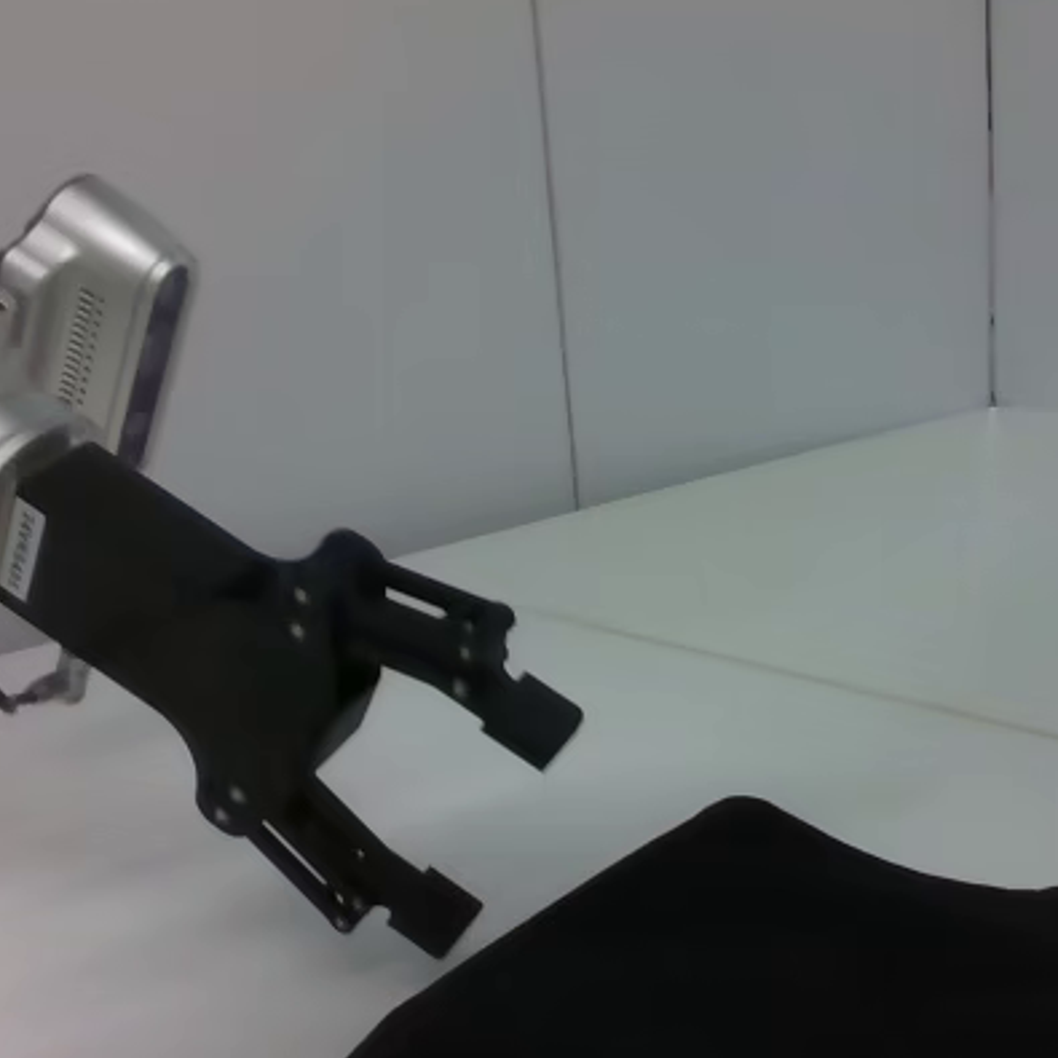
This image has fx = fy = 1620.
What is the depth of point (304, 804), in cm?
42.5
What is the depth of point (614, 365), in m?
1.071
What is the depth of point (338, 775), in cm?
60.0
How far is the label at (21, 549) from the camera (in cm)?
44.2
